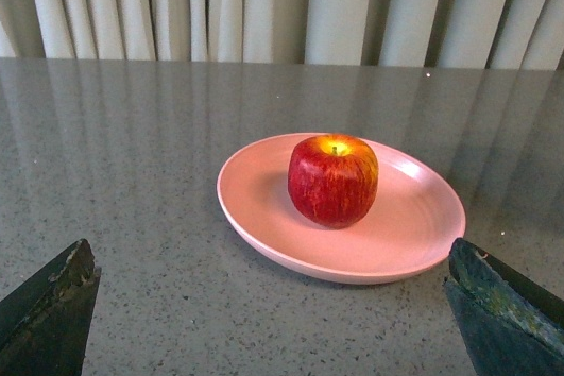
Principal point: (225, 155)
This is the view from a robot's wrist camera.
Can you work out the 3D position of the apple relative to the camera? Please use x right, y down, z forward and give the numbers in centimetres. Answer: [7.7, 0.9, 30.3]
